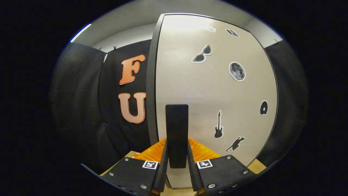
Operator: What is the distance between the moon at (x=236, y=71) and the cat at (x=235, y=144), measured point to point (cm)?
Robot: 18.4 cm
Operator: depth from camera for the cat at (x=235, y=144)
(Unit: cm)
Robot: 14.8 cm
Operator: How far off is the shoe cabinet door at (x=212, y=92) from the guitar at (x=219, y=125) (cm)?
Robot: 7.0 cm
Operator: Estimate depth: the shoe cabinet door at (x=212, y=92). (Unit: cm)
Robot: 14.4 cm
